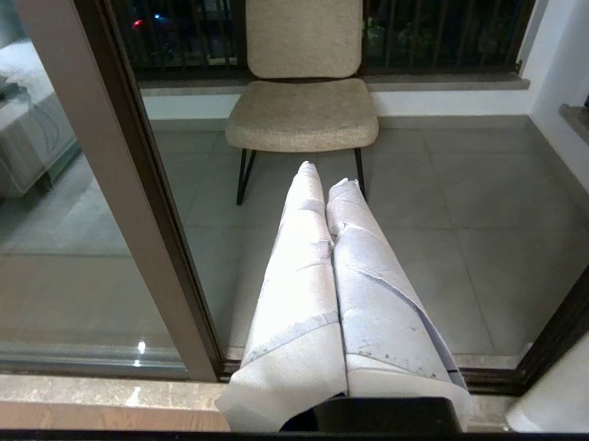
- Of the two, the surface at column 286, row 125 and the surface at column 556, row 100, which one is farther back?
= surface at column 556, row 100
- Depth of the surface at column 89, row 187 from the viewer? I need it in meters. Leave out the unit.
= 0.72
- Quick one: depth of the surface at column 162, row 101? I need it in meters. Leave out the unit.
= 2.16
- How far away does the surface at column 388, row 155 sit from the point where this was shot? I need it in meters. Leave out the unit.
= 1.98
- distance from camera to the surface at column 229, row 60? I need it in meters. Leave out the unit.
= 2.12
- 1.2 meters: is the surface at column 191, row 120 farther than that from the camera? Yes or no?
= Yes
